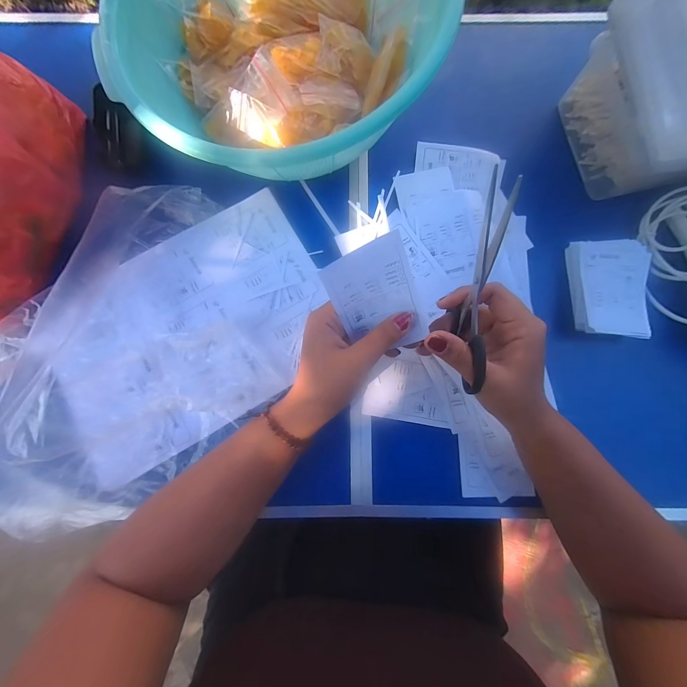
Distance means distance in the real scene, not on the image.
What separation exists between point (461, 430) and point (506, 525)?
89.4cm

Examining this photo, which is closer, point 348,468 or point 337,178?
point 348,468

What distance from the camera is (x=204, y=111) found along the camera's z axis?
311 mm

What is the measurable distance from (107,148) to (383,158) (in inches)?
12.68

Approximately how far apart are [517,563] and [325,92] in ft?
4.07

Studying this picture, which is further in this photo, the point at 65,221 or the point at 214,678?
the point at 65,221

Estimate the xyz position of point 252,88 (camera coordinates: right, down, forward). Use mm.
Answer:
(-93, -259, 299)

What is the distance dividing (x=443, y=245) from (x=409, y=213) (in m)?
0.05

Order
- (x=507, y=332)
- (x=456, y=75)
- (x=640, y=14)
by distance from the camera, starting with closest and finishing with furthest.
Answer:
1. (x=507, y=332)
2. (x=640, y=14)
3. (x=456, y=75)

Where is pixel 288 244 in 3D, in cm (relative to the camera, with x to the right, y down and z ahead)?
(-6.3, -11.3, 33.7)

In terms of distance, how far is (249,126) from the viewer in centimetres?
29.4

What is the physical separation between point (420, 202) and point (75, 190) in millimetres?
394

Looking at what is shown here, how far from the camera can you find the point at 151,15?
0.28 metres

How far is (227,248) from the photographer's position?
0.34 metres

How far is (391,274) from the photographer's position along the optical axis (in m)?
0.23

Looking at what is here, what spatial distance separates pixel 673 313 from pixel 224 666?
1.923 feet

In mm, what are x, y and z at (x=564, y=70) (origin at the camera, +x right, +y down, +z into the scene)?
(274, -338, 366)

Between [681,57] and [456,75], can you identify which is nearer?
[681,57]

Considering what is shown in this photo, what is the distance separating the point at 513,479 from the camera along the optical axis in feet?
0.98

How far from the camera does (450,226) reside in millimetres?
333

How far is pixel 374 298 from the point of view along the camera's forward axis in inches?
9.54

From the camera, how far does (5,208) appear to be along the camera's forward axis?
274mm

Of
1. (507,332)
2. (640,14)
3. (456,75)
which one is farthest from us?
(456,75)
